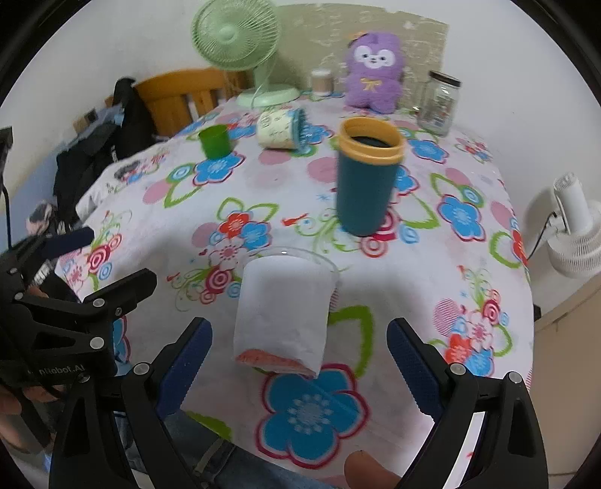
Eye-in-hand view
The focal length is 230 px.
camera distance: the spot at (x=277, y=211) less than the spot at (x=389, y=317)? Yes or no?
No

camera distance: the spot at (x=312, y=182) less than the spot at (x=307, y=70)? Yes or no?
Yes

camera distance: the spot at (x=403, y=169) less than the spot at (x=455, y=342)? Yes or no?
No

what depth is the spot at (x=212, y=374) at
A rough figure will do. Reply in plain English.
It's about 17 cm away.

distance from the spot at (x=403, y=169) to the spot at (x=455, y=342)? A rough figure will do. Reply in plain English.
Close to 26 cm.

